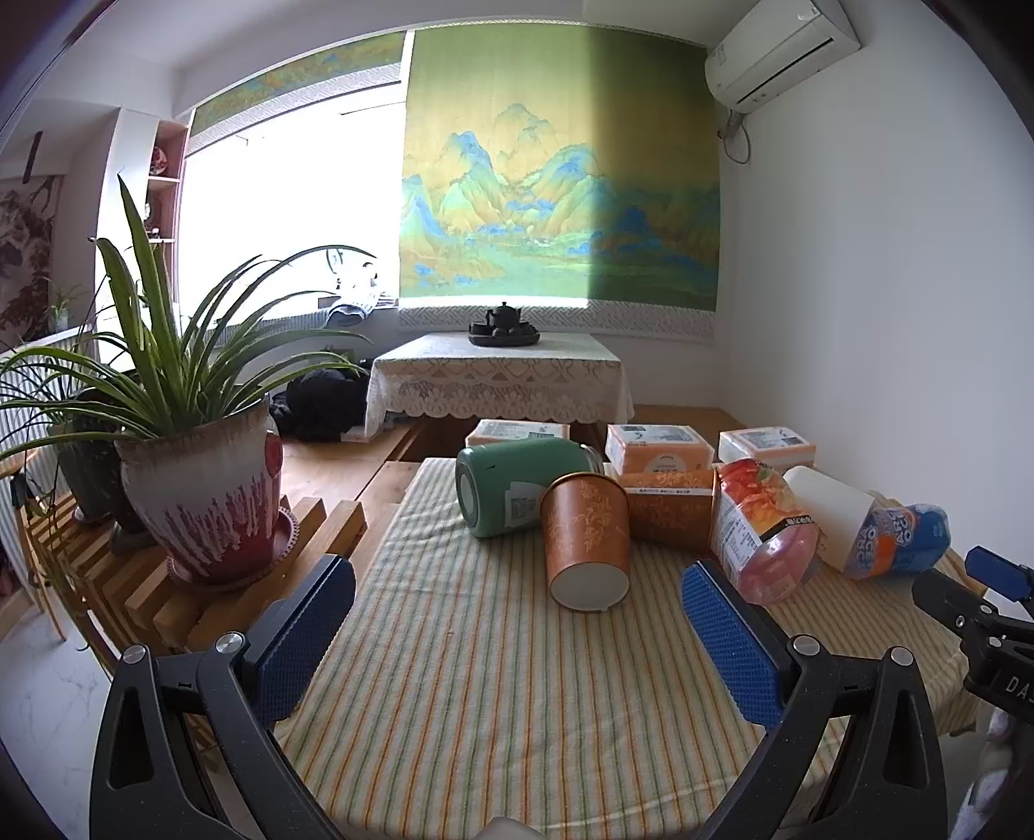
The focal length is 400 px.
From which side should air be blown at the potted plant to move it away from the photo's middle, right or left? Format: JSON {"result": "right"}
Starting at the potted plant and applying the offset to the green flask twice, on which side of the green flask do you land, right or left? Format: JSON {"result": "right"}
